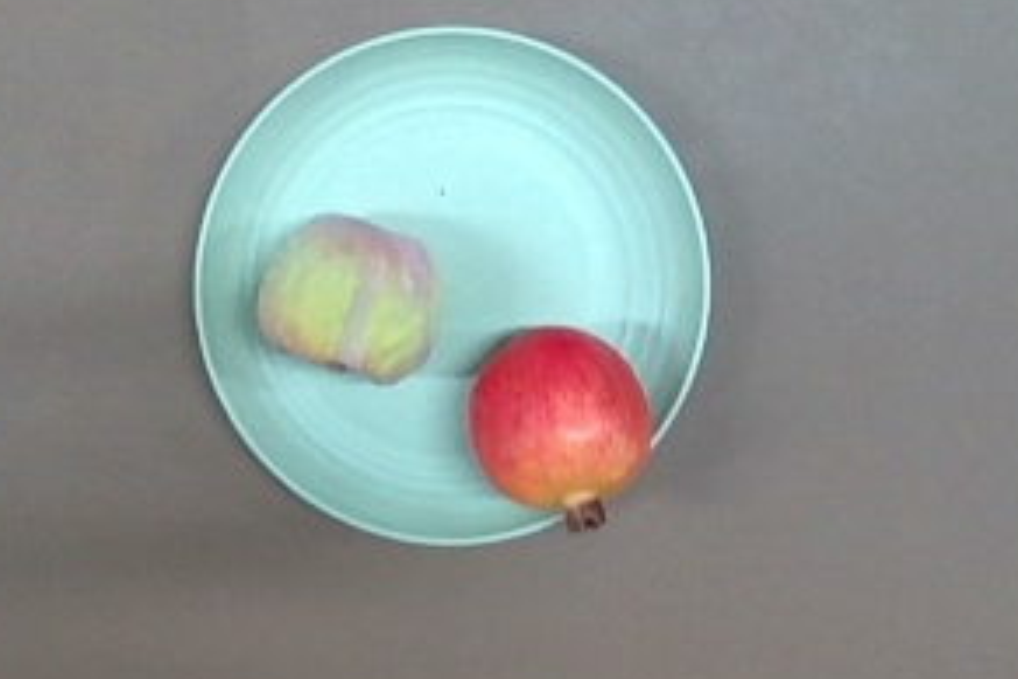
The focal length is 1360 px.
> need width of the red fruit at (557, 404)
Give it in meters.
0.078 m
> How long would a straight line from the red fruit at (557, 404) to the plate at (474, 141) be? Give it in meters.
0.131 m
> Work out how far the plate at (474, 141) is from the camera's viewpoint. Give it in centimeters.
60.1 cm
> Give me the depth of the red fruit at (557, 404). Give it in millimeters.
556 mm
